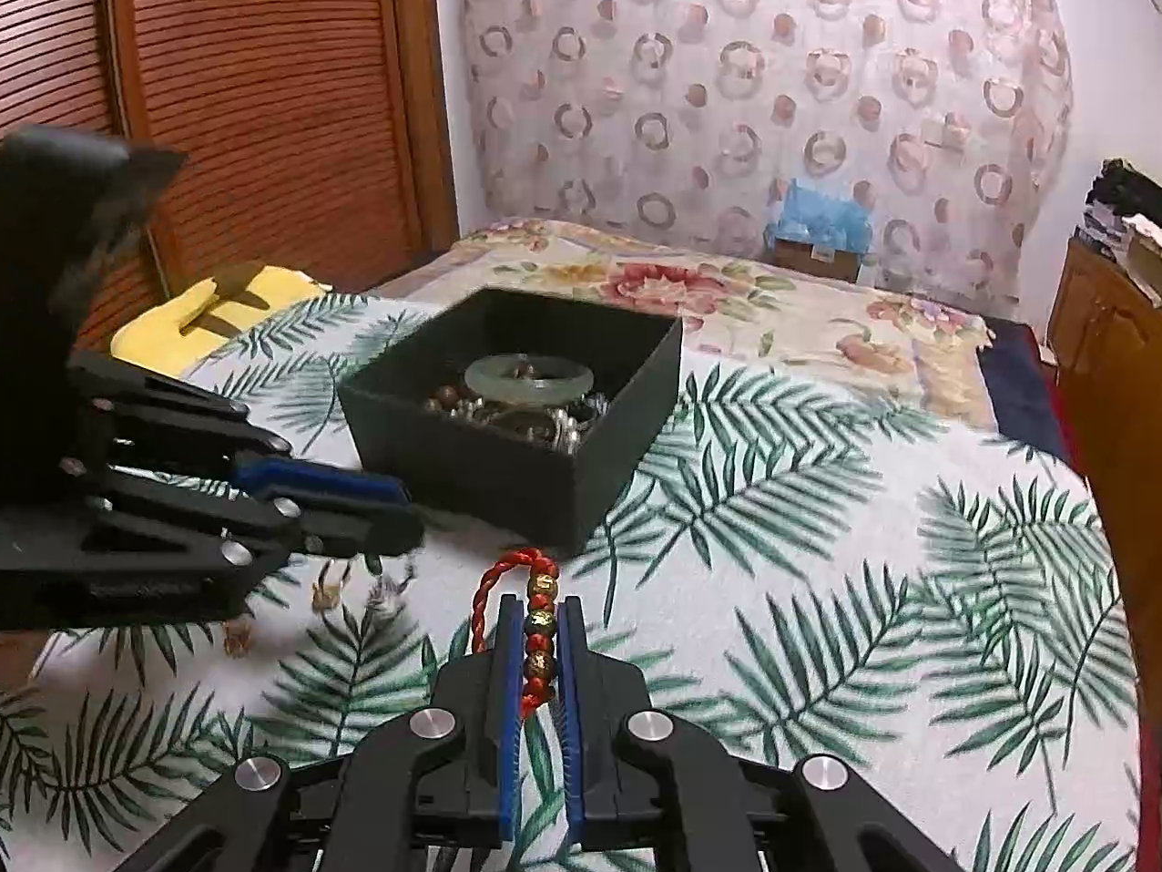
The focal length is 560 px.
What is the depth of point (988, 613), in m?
0.184
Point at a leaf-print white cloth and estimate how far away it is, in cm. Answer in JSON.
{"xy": [889, 587], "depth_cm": 20.5}
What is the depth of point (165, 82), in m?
0.610
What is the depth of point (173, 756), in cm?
16.6
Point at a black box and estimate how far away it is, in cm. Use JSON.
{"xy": [550, 497], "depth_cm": 21.9}
